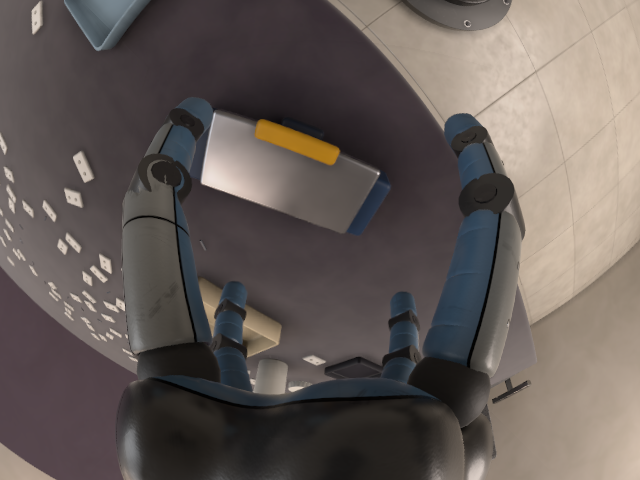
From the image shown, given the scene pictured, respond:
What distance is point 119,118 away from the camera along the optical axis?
153mm

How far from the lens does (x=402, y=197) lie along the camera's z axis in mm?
196

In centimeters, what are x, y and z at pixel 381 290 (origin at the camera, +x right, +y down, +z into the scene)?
(6.7, 5.5, 26.8)

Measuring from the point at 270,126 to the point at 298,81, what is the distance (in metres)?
0.046

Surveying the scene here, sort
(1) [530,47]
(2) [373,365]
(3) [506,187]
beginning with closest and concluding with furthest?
(3) [506,187] < (2) [373,365] < (1) [530,47]

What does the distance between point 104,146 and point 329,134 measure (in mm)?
211

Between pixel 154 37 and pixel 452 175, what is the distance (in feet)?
0.833

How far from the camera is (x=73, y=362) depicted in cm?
60.2

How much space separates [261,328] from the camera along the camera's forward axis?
0.290 metres

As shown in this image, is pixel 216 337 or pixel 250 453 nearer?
pixel 250 453

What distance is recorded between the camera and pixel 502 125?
76.4 cm

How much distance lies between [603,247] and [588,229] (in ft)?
1.516

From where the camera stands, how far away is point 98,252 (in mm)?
261

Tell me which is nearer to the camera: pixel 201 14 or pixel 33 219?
pixel 201 14

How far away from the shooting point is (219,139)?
0.139 meters

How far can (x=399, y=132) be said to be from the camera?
6.39 inches

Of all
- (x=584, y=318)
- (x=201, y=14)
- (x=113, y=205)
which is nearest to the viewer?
(x=201, y=14)

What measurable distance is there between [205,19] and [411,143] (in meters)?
0.171

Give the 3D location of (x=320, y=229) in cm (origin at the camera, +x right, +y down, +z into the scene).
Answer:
(0.0, -0.9, 22.0)

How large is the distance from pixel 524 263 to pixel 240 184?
67.50 inches

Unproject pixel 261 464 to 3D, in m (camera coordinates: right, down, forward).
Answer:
(-0.007, 0.028, 0.022)

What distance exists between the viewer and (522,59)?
573 mm

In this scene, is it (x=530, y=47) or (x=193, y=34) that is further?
(x=530, y=47)
